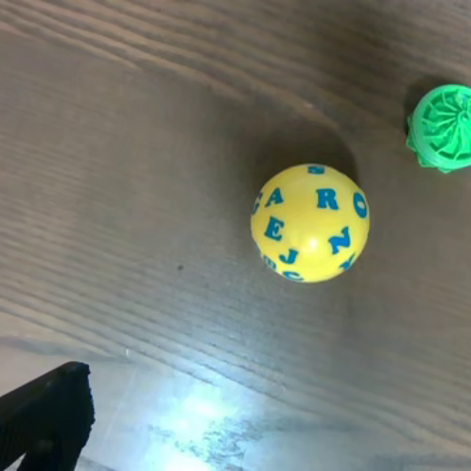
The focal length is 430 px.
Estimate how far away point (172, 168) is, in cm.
27.5
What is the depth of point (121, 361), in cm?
26.6
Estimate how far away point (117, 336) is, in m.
0.266
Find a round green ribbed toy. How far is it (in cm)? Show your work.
Pixel: (452, 122)
Opposite edges: (451, 85), (451, 170)
Apparent size = 170 - 85 = 85 px
Actual size ~ 5.2 cm
Depth = focal length * actual size / apparent size = 430 * 5.2 / 85 = 26.3 cm
